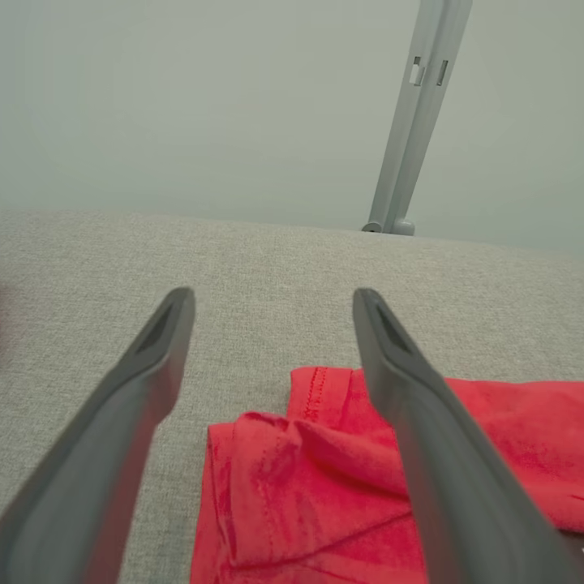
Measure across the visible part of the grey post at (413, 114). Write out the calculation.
True size ≈ 6.9 cm
Edge pixels: (395, 110), (436, 120)
Apparent size = √((436 − 395)² + (120 − 110)²) = 42 px
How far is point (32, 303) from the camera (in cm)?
26.0
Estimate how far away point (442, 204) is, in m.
0.703
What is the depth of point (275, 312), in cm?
26.7
